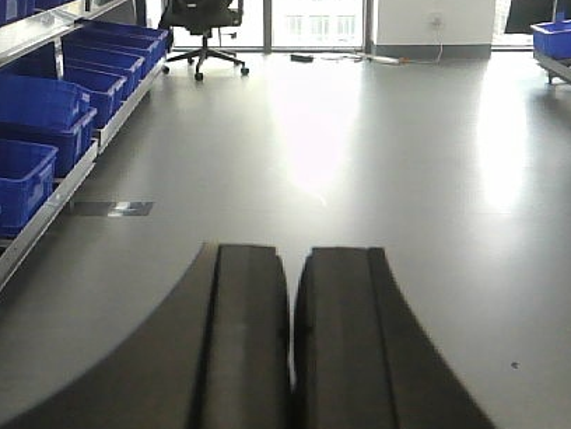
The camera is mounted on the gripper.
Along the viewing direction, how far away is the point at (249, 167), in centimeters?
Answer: 297.4
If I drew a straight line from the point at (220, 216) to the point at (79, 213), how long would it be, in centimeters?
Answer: 51.4
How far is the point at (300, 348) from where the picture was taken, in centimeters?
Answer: 9.3
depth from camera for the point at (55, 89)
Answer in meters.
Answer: 2.149
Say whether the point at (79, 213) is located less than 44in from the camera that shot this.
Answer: no
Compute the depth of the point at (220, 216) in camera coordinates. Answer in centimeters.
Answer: 249.0
